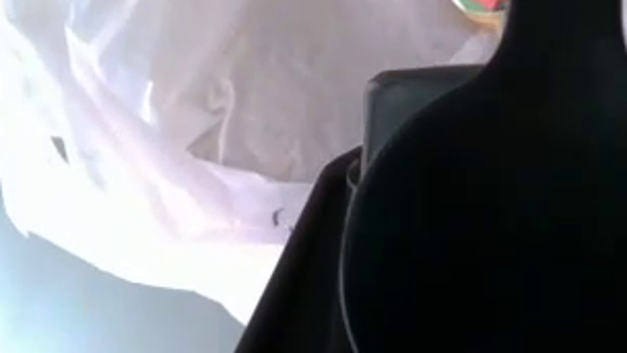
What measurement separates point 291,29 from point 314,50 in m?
0.02

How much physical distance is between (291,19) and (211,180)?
99 millimetres

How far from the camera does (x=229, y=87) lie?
1.170 ft

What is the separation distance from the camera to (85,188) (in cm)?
26.8

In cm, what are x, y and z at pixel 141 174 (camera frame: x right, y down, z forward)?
(-6.6, -0.1, 27.2)

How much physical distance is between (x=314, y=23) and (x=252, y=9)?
0.106ft

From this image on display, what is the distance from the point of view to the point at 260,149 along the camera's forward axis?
34.6 cm

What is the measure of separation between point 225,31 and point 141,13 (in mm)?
40

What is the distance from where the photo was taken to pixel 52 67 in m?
0.27

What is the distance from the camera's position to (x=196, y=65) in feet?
1.18

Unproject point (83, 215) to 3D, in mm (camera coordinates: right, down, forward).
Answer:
(-87, 15, 273)

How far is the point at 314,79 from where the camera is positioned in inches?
13.35

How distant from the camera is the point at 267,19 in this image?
1.126 ft

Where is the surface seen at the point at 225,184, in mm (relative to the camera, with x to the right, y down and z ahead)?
(-36, 4, 292)

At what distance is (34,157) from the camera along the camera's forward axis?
278 mm

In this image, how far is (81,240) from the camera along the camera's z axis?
0.28 meters
